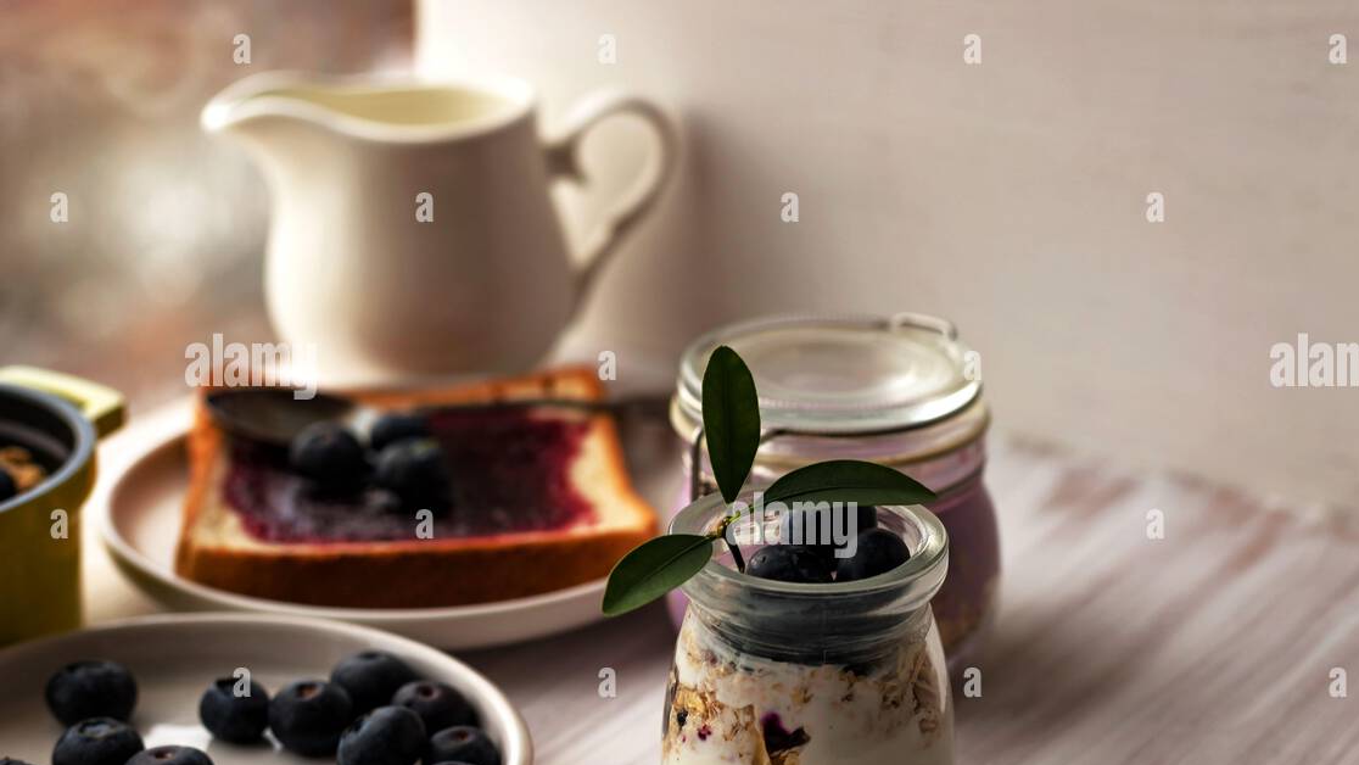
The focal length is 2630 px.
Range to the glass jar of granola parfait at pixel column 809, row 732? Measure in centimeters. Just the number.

51.1

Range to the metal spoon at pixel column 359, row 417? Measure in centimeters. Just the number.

68.2

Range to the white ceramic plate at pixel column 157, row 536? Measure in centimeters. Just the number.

66.2

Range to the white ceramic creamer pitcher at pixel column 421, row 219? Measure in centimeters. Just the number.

70.1

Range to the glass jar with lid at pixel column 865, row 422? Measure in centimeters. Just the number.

57.5

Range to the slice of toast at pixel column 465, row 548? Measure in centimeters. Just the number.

61.8

